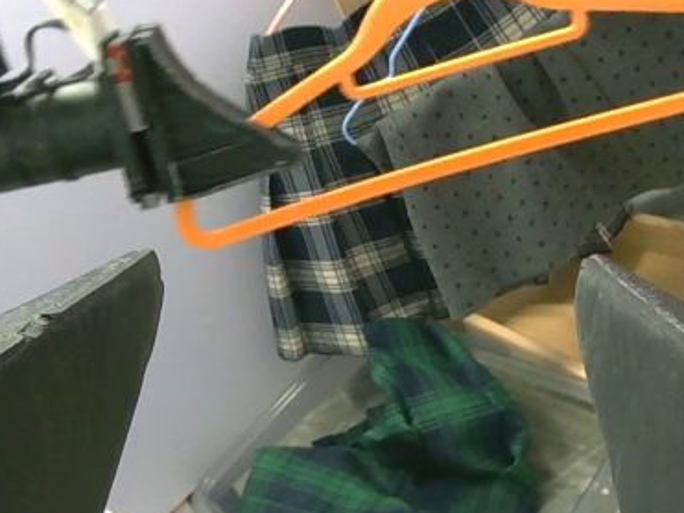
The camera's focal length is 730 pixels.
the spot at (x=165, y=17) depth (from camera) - 82.9 cm
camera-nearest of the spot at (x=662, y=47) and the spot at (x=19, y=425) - the spot at (x=19, y=425)
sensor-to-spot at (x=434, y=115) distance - 66.4 cm
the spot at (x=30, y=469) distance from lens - 10.4 cm
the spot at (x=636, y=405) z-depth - 11.1 cm
